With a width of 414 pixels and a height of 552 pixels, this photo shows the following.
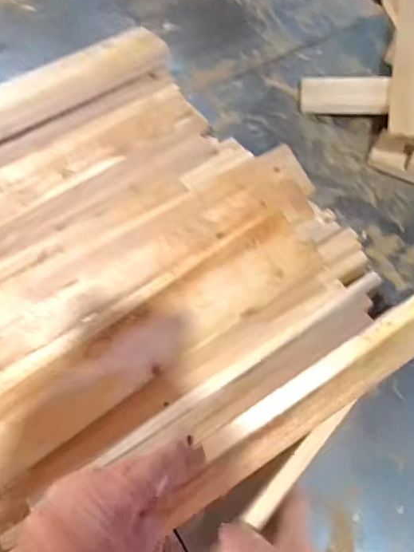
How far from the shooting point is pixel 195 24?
108.9cm

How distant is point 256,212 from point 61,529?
0.427 m

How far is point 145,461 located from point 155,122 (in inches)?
20.61

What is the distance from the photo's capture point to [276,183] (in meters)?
0.662

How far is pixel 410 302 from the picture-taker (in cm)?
41.8

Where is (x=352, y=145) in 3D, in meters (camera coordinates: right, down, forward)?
(0.268, -0.239, 0.878)

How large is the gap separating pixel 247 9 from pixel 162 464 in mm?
1058

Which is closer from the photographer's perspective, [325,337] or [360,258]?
[325,337]

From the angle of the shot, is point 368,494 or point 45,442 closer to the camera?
point 45,442

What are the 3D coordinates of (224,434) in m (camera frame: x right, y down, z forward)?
(0.015, 0.132, 0.396)

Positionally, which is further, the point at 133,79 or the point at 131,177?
the point at 133,79

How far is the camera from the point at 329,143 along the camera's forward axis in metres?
0.874

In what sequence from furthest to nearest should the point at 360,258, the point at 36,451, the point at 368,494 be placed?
the point at 360,258 → the point at 368,494 → the point at 36,451

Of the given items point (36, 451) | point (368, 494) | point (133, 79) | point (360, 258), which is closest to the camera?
point (36, 451)

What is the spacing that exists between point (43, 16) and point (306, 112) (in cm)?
63.6

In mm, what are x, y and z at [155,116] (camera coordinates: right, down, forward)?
(-76, -241, 746)

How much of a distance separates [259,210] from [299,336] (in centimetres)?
17.2

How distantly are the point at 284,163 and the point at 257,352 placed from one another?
276mm

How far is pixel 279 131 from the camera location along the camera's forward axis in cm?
89.8

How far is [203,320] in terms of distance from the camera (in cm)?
55.9

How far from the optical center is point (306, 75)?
3.176 feet

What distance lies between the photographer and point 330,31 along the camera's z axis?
1049 mm

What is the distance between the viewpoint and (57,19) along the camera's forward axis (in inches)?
43.36
